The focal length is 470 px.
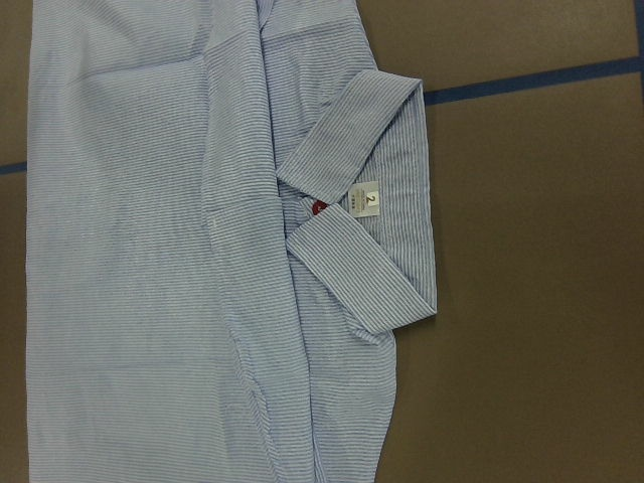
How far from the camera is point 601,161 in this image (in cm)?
29.3

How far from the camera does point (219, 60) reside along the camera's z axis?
0.38m

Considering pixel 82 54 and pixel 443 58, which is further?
pixel 82 54

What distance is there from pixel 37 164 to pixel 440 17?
1.283 feet

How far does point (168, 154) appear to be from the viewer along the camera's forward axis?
1.313 feet

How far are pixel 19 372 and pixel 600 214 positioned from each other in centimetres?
51.3

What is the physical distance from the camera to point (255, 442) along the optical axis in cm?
35.0

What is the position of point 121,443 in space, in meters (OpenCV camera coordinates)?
(-0.170, 0.171, 0.391)

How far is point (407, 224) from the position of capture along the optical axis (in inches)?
12.83

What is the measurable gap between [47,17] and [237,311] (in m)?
0.36

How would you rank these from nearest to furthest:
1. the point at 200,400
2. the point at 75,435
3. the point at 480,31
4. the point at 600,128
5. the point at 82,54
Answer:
the point at 600,128, the point at 480,31, the point at 200,400, the point at 75,435, the point at 82,54

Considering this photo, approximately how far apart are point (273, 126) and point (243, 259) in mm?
109

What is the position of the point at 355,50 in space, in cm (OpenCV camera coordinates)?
(2.4, -14.2, 35.0)

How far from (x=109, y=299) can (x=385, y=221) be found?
25.6 centimetres

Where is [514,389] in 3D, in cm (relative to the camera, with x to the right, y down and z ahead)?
(12.4, 9.7, 30.1)

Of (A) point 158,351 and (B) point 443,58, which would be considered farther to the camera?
(A) point 158,351

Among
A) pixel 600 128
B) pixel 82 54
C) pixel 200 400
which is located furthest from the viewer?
pixel 82 54

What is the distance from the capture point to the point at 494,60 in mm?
320

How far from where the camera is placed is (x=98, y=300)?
16.35 inches

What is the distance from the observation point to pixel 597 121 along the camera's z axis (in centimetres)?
29.6

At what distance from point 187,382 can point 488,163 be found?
285mm

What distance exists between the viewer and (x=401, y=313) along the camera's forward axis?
0.31 metres

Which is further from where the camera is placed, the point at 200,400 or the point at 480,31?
the point at 200,400
